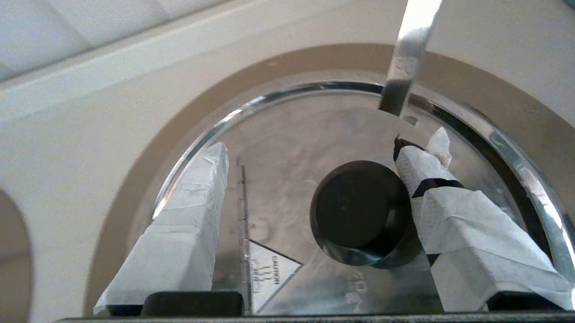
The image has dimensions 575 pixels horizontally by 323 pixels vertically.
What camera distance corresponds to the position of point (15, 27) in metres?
0.24

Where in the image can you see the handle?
(411, 54)

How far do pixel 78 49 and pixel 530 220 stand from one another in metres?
0.36

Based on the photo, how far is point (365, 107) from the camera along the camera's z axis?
0.651ft

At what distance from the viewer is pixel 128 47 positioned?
245 mm

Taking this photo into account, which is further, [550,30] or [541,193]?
[550,30]

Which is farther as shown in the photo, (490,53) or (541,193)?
(490,53)

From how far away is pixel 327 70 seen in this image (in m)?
0.21

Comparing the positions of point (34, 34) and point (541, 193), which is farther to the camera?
point (34, 34)

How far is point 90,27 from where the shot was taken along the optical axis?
249mm

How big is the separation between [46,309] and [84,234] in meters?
0.05

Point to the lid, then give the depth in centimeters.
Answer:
(287, 134), 20.3 centimeters

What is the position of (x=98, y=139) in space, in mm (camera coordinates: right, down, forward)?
(-160, -19, 240)

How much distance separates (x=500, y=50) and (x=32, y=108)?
0.40 metres

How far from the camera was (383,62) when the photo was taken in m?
0.21

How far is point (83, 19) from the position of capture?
0.24m

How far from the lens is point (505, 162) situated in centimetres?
16.5

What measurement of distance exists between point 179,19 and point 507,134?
0.27 metres

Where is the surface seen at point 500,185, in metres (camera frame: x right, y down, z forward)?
(0.120, 0.013, 0.163)
